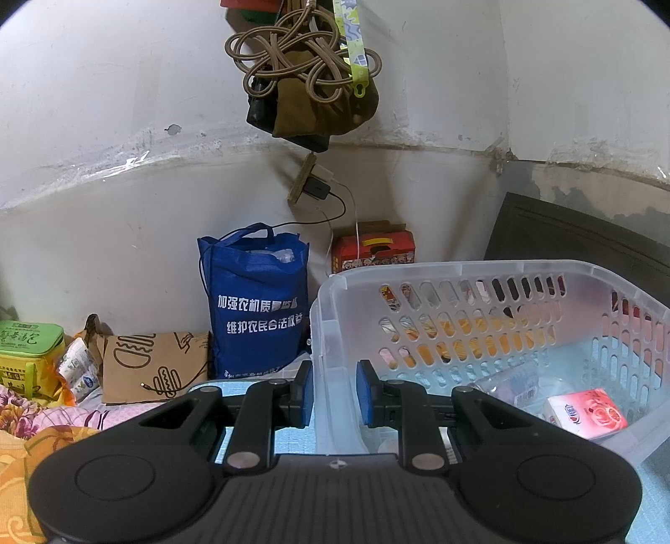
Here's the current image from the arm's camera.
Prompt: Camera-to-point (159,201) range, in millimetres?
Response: Point (159,201) sits 638mm from the camera.

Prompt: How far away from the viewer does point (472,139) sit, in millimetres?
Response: Point (472,139) sits 934mm from the camera.

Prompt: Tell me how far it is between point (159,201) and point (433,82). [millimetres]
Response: The direct distance between point (159,201) and point (433,82) works out to 882mm.

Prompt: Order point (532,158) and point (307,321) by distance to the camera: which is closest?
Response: Out of point (532,158) and point (307,321), closest to the camera is point (307,321).

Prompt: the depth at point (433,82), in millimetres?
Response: Point (433,82) has a depth from the camera of 790mm.

